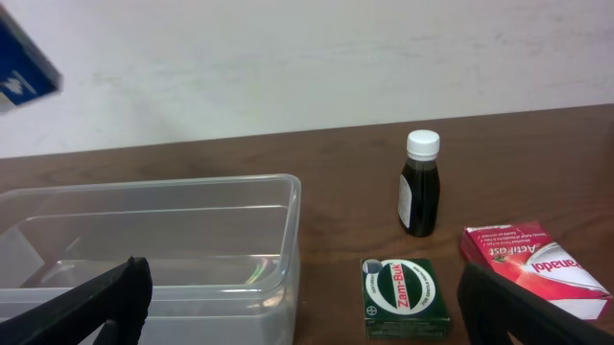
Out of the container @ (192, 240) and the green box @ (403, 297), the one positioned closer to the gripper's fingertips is the green box.
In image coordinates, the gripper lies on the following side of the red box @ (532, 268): left.
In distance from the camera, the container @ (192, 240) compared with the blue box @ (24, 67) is farther.
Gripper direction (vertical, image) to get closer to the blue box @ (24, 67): up.
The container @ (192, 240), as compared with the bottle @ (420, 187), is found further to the left in the image.
